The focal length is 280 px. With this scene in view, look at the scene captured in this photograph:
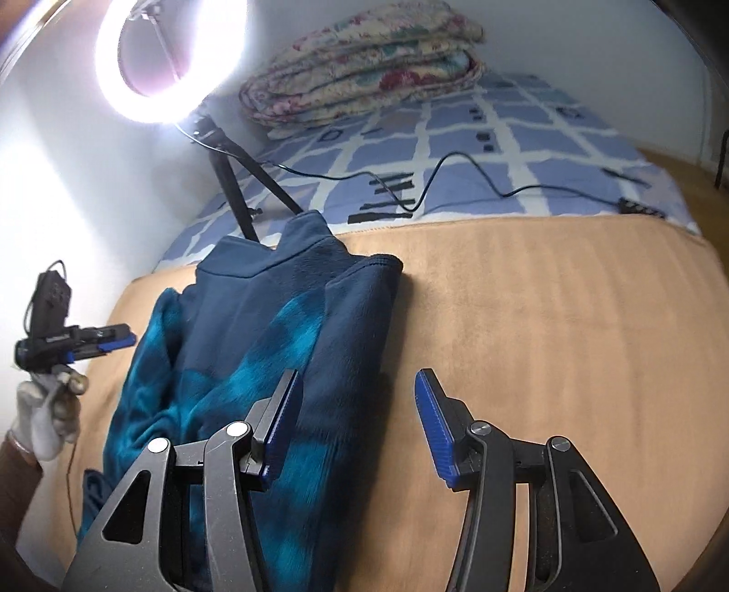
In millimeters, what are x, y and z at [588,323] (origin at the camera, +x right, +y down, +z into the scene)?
(152, 15, 136)

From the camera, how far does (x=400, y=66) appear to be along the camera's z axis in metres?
0.52

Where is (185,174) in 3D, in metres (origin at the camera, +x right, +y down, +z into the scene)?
(-0.436, -0.321, 0.562)

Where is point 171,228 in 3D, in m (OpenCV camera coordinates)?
(-0.444, -0.174, 0.552)

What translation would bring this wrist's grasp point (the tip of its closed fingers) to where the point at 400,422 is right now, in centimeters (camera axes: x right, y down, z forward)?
(2.4, 3.5, 2.1)

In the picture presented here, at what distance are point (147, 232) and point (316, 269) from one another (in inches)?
21.21

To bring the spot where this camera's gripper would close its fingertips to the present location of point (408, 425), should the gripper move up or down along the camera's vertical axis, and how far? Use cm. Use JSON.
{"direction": "down", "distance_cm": 3.5}

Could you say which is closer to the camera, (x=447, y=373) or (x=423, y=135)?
(x=447, y=373)

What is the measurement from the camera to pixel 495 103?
44.9 centimetres

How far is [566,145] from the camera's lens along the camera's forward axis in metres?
0.28

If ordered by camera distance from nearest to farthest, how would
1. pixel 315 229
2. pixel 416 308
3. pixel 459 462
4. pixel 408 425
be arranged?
pixel 459 462
pixel 408 425
pixel 416 308
pixel 315 229

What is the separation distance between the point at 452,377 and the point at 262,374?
4.71 inches

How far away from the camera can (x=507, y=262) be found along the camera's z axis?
188 millimetres

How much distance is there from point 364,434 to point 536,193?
284mm

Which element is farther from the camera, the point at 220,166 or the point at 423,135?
the point at 423,135

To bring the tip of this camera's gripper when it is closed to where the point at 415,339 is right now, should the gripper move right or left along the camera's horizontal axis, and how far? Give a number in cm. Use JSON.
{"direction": "right", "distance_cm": 3.8}

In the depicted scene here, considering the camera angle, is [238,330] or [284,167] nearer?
[238,330]

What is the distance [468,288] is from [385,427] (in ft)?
0.36

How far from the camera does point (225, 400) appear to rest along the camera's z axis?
6.36 inches

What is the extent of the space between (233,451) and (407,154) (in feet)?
1.43

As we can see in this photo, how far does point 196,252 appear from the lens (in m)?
0.44

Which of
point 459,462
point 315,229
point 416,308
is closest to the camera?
point 459,462

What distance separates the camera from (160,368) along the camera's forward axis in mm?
210

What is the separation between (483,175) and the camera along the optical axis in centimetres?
29.0

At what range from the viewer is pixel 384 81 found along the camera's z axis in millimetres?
559

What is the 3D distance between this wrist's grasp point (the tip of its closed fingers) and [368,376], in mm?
26

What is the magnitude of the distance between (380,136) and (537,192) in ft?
1.14
